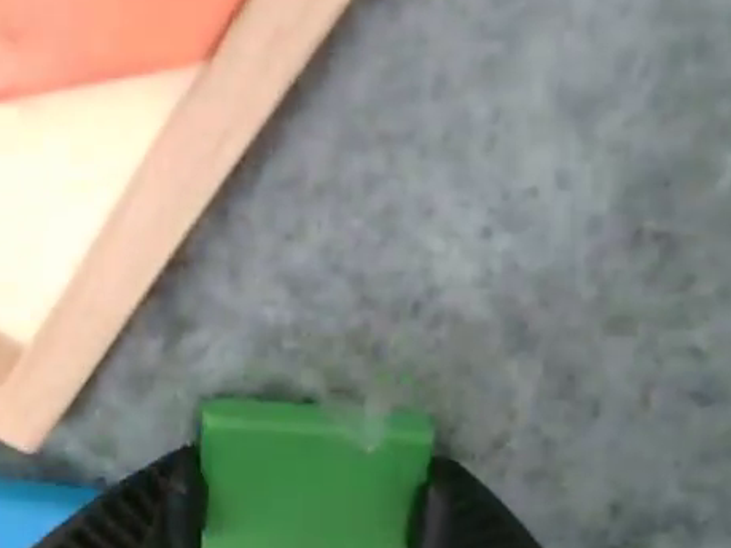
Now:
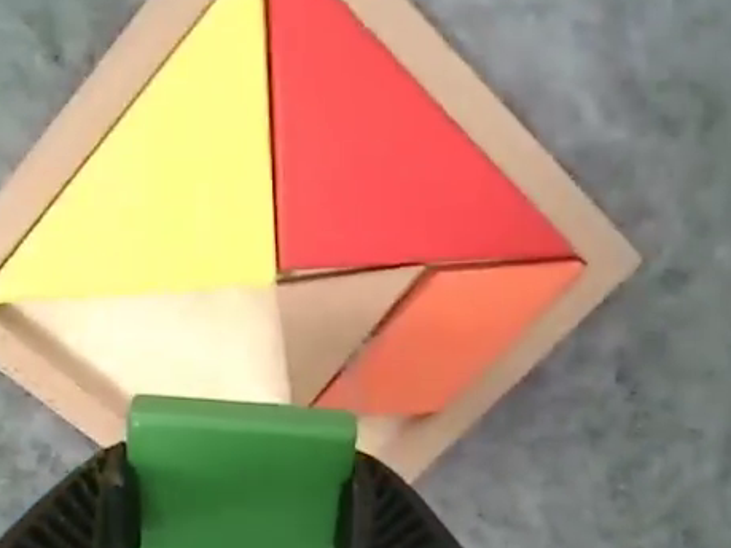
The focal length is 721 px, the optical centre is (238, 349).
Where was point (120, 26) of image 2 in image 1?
out of view
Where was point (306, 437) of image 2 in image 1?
moved
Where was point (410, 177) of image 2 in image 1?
out of view
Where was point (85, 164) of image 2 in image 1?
out of view
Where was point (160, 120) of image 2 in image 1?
out of view
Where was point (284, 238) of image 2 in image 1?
out of view
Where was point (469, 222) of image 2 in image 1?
out of view
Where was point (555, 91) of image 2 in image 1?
out of view
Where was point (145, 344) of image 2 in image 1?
out of view
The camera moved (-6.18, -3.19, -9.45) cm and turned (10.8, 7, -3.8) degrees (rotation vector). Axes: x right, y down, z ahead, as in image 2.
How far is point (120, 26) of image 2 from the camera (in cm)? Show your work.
Match in image 1: out of view, so can't triangulate
Estimated depth ≈ 15.9 cm
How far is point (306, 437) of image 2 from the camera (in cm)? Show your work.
Match in image 1: it moved, so can't triangulate
Estimated depth ≈ 12.0 cm
